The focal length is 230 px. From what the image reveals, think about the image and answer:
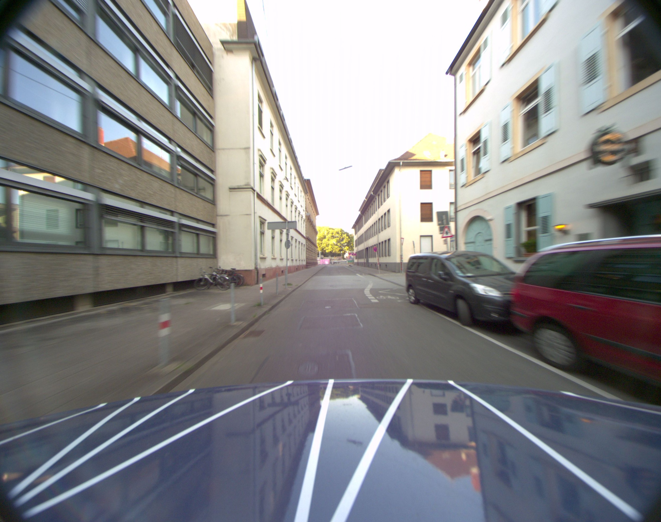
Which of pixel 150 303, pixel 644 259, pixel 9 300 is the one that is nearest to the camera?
pixel 644 259

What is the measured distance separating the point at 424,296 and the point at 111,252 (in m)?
9.65

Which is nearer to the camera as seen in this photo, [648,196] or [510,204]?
[648,196]

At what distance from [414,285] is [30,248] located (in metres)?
10.0

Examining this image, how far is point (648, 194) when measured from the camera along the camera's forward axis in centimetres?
495

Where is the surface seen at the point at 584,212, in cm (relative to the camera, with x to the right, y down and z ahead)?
(674, -135, 618)

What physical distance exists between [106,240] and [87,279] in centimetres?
2549

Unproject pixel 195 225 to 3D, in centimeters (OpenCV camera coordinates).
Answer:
(-680, -191, 1163)

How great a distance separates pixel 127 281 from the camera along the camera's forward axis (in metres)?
7.65

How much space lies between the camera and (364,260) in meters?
50.2

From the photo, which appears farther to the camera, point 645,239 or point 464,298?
point 645,239

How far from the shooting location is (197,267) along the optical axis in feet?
37.9

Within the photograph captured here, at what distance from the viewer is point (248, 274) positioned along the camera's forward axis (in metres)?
13.5

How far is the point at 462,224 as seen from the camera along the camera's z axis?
39.2 ft

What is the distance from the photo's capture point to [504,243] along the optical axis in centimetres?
914

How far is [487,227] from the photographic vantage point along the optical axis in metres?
10.4

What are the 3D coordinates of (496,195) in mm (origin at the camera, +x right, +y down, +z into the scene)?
(6689, -2789, 9453)

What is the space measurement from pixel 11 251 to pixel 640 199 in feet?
43.7

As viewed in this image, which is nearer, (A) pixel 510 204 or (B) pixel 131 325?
(B) pixel 131 325

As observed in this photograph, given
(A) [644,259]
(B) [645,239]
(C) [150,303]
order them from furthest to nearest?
(C) [150,303] → (B) [645,239] → (A) [644,259]

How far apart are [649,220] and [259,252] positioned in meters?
15.6

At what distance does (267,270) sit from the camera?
663 inches

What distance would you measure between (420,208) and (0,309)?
26211 millimetres
